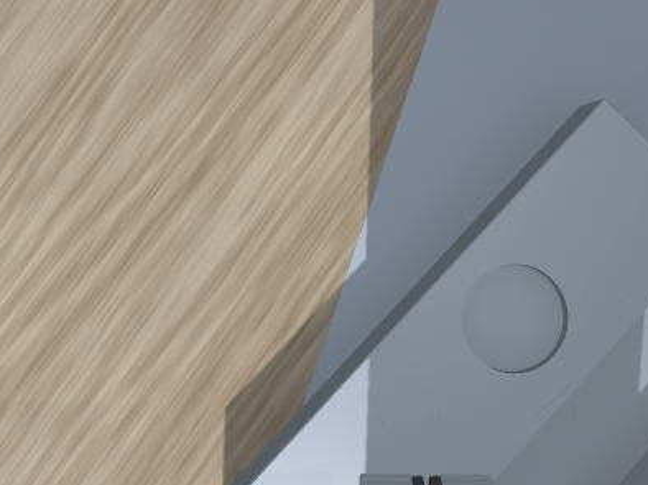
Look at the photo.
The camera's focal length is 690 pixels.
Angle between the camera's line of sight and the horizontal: 84°
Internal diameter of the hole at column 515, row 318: 3.5 cm
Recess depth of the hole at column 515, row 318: 0.3 cm
